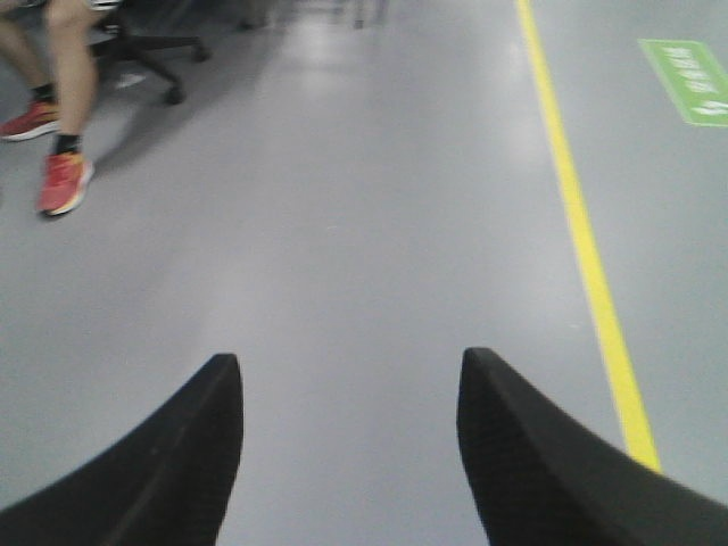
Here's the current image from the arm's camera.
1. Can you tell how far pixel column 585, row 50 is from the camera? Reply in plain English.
I'd estimate 2.30 meters.
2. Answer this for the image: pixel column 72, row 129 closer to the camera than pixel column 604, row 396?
no
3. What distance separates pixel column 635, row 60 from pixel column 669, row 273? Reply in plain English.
Estimated: 1.18 meters.
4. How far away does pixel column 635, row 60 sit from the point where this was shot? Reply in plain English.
I'd estimate 2.25 meters.
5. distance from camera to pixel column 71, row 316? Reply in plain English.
It's 1.33 meters away.
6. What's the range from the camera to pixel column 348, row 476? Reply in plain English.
Looks like 1.07 meters.
